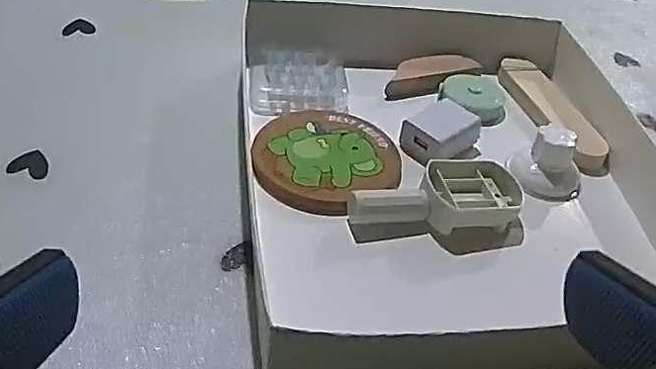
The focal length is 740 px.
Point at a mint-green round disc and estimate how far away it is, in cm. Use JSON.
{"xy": [472, 96], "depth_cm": 53.7}
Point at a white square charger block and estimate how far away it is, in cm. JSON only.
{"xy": [439, 133], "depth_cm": 47.5}
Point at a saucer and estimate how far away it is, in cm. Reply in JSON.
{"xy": [551, 160], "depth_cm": 46.4}
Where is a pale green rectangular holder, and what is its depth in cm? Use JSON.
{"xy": [472, 195], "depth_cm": 44.7}
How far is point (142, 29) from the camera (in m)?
0.59
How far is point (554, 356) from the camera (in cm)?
32.7
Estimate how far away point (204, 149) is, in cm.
47.1
